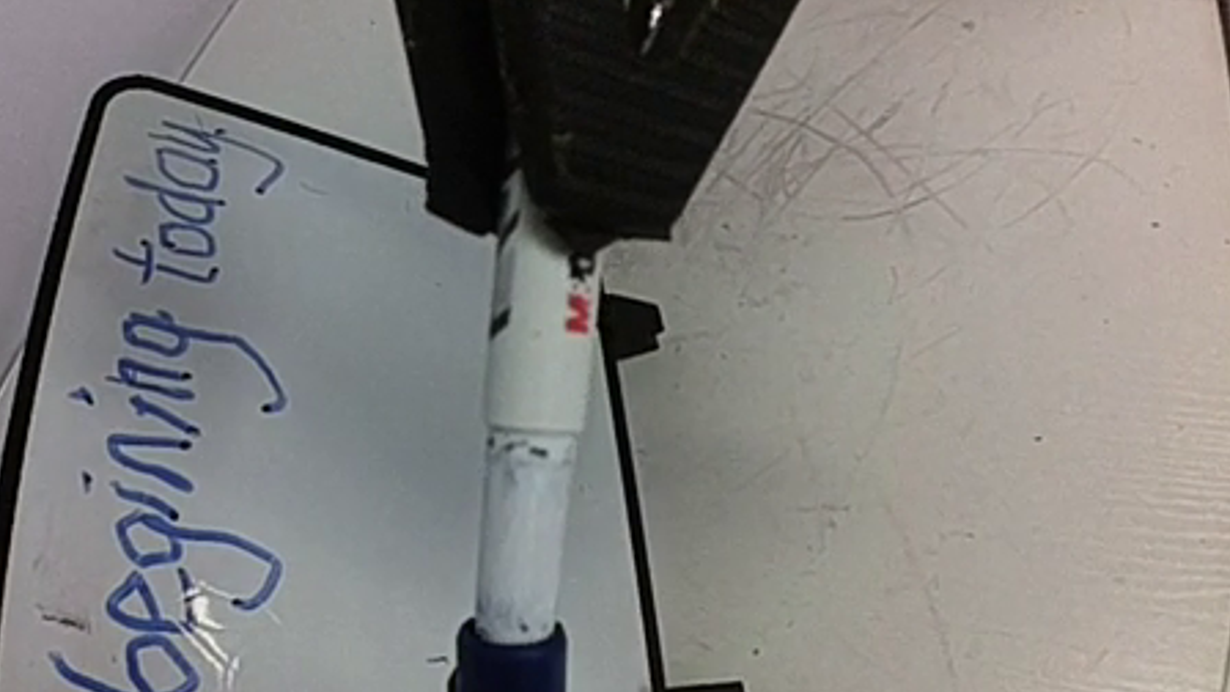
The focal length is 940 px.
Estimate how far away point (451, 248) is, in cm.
34.8
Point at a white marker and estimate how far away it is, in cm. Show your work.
Location: (547, 281)
Edge pixels: (515, 643), (553, 232)
Apparent size = sqrt((553 - 515)**2 + (643 - 232)**2) = 413 px
True size ~ 3.8 cm
Depth = focal length * true size / apparent size = 940 * 3.8 / 413 = 8.6 cm
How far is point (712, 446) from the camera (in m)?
0.36
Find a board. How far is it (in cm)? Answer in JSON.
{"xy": [229, 569], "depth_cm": 23.8}
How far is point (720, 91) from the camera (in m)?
0.08
